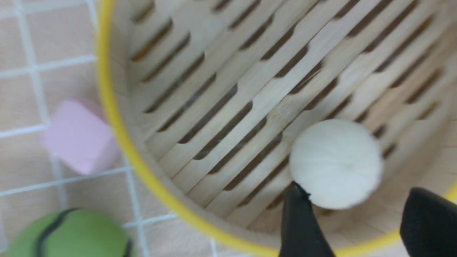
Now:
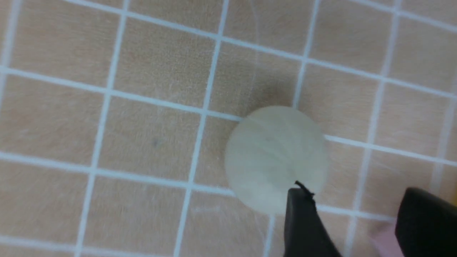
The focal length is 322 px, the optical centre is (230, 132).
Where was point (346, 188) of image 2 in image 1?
[29, 108]
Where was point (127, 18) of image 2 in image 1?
out of view
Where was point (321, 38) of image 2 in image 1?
out of view
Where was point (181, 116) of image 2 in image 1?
out of view
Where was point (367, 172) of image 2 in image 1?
[42, 89]
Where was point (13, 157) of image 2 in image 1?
out of view
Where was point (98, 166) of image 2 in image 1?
out of view
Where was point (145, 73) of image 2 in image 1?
out of view
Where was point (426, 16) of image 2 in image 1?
out of view
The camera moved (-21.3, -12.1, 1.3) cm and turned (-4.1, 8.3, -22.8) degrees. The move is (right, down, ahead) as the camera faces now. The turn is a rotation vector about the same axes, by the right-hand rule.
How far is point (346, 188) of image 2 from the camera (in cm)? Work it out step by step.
Same point in image 1: (29, 108)
Lens distortion: small
Corrected for the turn = (29, 108) rotated by (4.1, -8.3, 22.8) degrees = (-12, -15)
Shift in x = -12 − 346 = -358 px
Pixels from centre = -12 − 230 = -242 px
Depth = (focal length × move right − pixels from centre × move ahead) ÷ shift = (322 × (-21.3) − (-242) × 1.3) ÷ (-358) = (-6858.6 − (-314.6)) ÷ (-358) = -6544 ÷ (-358) = 18.3 cm
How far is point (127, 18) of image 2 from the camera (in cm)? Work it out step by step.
Same point in image 1: out of view, so can't triangulate
Depth ≈ 15.8 cm
